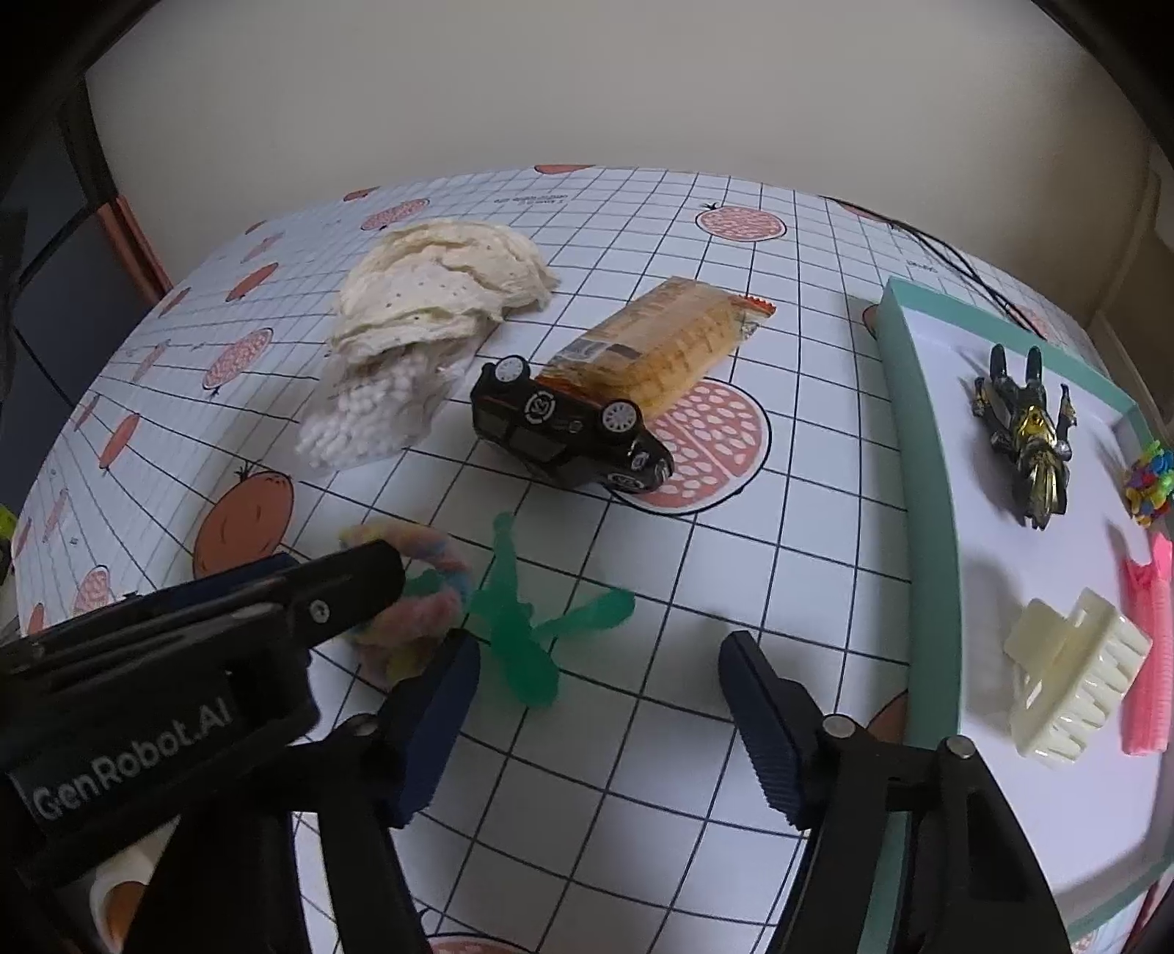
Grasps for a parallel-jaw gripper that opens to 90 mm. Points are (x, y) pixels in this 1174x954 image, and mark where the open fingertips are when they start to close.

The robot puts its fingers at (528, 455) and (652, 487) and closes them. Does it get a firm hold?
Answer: No

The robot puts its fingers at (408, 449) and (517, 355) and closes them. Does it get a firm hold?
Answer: No

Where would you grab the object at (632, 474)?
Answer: [[589, 546], [677, 431]]

